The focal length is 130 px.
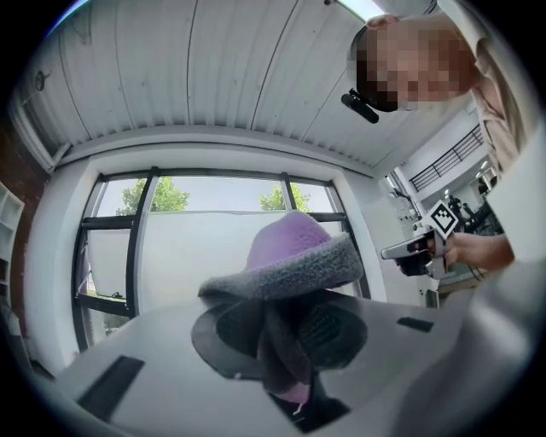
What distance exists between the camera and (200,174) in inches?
55.98

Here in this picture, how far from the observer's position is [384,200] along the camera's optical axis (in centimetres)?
131.6

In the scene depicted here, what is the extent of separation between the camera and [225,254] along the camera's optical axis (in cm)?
118.6

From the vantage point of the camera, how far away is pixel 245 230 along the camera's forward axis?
4.441ft

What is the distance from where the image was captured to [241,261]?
121.1cm

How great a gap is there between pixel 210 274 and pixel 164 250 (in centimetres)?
51.5

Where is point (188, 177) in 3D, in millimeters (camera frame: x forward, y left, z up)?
(1400, 1081, 521)

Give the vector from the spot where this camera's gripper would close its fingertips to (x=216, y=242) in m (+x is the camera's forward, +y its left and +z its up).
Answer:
(1.090, 0.591, -0.182)

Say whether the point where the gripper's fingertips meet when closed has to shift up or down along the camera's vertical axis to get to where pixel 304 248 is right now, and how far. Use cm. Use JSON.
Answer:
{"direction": "up", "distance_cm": 3.3}

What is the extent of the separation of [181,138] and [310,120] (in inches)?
61.14

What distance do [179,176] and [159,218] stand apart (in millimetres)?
587

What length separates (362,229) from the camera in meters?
1.607

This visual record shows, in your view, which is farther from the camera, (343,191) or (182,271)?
(343,191)

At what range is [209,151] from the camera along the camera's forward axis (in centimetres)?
123.6

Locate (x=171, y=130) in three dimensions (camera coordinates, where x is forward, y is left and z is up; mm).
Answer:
(1010, 1141, 982)

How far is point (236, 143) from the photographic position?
1339 millimetres

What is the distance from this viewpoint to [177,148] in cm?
108.5

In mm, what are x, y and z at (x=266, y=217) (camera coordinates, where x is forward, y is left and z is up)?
(1506, 98, 24)

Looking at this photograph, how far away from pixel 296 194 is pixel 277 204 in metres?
0.384

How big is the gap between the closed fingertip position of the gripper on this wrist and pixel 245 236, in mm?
1264

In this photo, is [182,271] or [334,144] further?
[334,144]

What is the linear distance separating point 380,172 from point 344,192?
4.707 ft

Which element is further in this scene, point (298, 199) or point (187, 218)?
point (298, 199)

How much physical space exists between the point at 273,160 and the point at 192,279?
5.237 feet

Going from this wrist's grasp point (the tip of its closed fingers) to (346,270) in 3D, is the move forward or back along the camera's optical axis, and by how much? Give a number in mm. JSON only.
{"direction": "back", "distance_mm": 37}

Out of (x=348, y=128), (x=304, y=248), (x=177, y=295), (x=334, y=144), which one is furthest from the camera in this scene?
(x=334, y=144)

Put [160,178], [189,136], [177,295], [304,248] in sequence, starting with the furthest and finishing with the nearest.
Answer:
[160,178]
[189,136]
[177,295]
[304,248]
